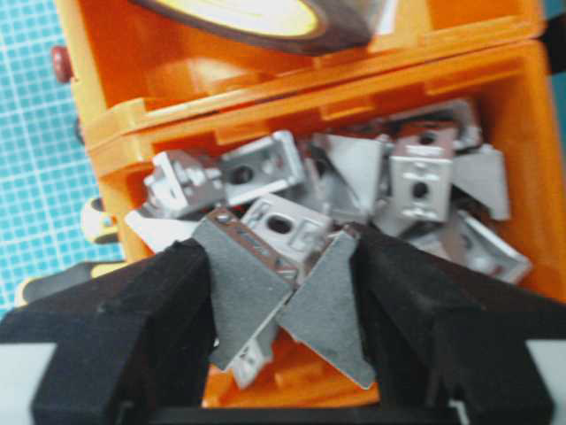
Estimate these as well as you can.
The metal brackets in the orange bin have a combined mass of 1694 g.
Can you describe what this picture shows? Two dark gripper fingers with grey tips reach into an orange bin full of silver metal brackets, with a blue-green gridded surface at the left.
Which has more distance from the camera: the corner brachets located at [354, 186] or the spot at [117, 351]? the corner brachets located at [354, 186]
Depth of the point located at [531, 159] from the viewer? Roughly is fine. roughly 206mm
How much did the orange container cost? The photo doesn't show its price, so I can't tell.
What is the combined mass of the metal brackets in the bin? The brackets have a combined mass of 1694 g.
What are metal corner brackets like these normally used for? Joining parts at right angles.
